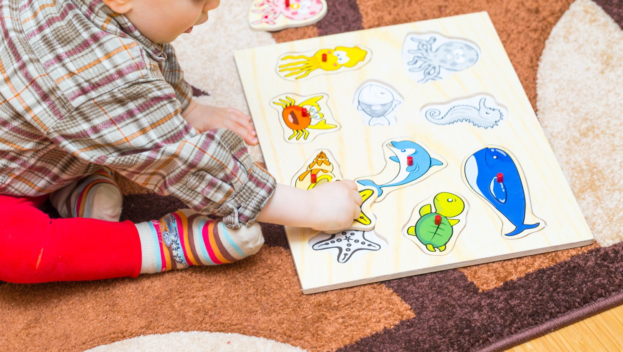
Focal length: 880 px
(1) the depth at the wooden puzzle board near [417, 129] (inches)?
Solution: Roughly 36.0 in from the viewpoint.
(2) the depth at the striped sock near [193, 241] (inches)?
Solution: Roughly 32.5 in from the viewpoint.
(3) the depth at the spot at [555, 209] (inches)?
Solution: Roughly 33.7 in from the viewpoint.
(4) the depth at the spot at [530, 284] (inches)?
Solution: Roughly 32.2 in from the viewpoint.
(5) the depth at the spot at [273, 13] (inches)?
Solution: Roughly 40.6 in from the viewpoint.
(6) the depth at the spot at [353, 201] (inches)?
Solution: Roughly 33.0 in from the viewpoint.
